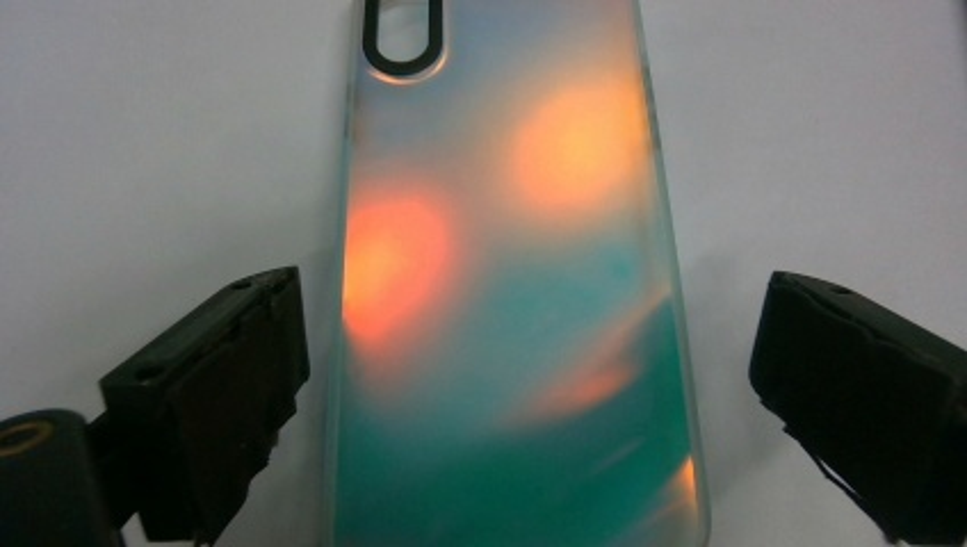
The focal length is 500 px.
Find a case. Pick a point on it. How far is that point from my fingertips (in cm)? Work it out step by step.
Where the fingertips would meet: pixel (528, 302), depth ≈ 11.2 cm
Case: pixel (514, 283), depth ≈ 10.7 cm
Ahead = object depth − fingertip depth = 10.7 − 11.2 = -0.5 cm
Right of the fingertips ≈ -0.4 cm
Down from the fingertips ≈ -0.4 cm
Total distance = √(ahead² + right² + down²) = √((-0.5)² + (-0.4)² + (-0.4)²) = 0.8 cm
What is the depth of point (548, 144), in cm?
12.2
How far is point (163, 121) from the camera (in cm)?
12.1
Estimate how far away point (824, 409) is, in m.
0.074
